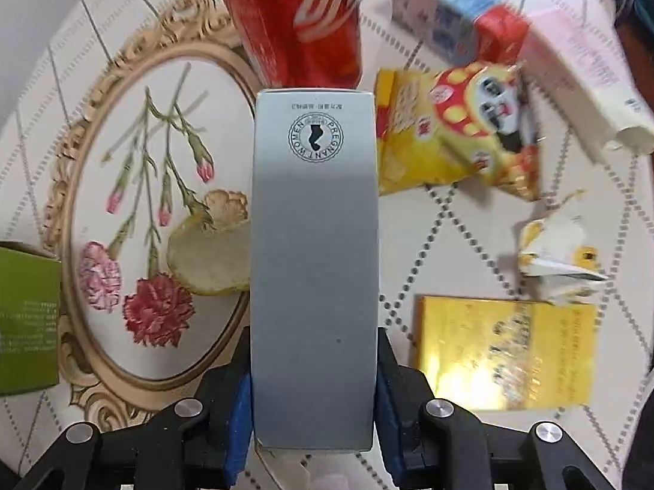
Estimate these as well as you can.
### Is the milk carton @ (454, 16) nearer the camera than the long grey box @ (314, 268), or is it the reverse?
the long grey box

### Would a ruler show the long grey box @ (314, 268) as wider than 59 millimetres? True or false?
false

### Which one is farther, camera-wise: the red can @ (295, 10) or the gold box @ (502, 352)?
the gold box

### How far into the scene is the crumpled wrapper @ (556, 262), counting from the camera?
17.4 centimetres

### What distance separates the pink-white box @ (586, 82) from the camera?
16.9 centimetres

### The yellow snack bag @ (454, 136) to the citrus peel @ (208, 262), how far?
15.1 centimetres

